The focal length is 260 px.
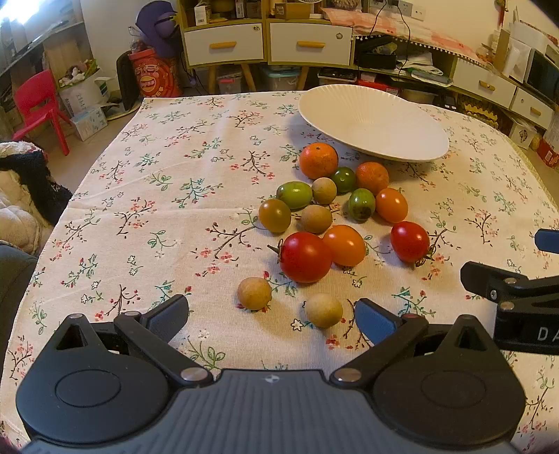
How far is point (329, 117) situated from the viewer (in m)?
0.33

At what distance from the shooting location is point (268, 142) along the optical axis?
1.062 feet

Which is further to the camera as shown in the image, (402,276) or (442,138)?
(442,138)

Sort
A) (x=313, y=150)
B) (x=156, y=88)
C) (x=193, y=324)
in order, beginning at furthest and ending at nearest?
(x=156, y=88), (x=313, y=150), (x=193, y=324)

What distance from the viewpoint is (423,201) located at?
25.6 centimetres

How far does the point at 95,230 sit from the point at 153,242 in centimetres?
8.9

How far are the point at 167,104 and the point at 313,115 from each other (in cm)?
30.7

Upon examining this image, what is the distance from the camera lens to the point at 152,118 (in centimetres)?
40.2

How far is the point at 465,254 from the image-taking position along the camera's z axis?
0.690 feet

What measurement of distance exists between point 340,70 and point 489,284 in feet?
4.14

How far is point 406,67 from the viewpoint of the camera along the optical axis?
0.91 meters

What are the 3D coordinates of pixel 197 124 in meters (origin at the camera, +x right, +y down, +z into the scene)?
(-0.115, -0.177, 0.365)

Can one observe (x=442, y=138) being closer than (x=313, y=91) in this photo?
Yes

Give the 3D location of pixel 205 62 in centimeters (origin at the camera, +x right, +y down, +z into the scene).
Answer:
(-31.2, -83.7, 99.6)

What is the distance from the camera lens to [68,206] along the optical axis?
27.6 centimetres

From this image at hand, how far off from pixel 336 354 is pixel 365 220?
0.13 meters

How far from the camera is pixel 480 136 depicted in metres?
0.36

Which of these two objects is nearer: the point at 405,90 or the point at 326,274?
the point at 326,274

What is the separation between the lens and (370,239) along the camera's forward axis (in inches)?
9.15

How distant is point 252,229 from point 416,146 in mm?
250

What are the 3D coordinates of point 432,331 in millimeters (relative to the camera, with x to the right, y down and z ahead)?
(62, 36, 82)

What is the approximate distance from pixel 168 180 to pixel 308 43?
3.411 feet

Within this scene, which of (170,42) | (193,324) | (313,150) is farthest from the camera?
(170,42)
